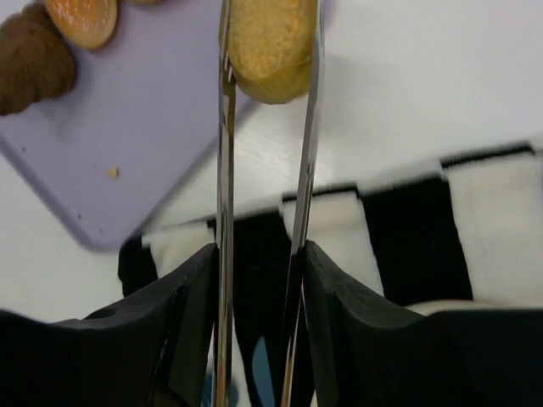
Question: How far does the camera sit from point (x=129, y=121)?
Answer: 28.4cm

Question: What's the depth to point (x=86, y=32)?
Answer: 25.9cm

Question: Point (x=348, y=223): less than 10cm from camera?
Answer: no

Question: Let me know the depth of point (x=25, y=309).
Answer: 31.7cm

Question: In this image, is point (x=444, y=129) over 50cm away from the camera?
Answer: no

